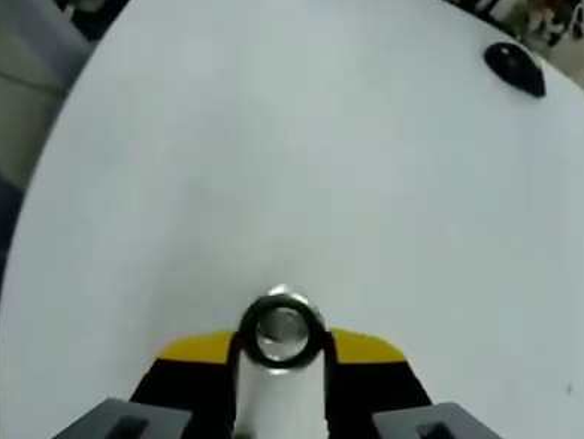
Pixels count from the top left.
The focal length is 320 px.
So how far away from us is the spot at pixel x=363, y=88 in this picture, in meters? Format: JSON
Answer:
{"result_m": 0.26}
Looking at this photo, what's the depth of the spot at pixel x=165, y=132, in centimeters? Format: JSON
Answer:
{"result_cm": 22}
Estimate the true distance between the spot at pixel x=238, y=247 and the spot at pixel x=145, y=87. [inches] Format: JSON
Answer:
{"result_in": 6}
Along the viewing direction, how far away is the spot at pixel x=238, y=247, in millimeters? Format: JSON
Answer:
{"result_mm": 210}
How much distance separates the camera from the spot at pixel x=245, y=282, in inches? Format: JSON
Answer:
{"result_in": 8}
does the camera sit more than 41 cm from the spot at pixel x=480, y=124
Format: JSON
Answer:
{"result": false}
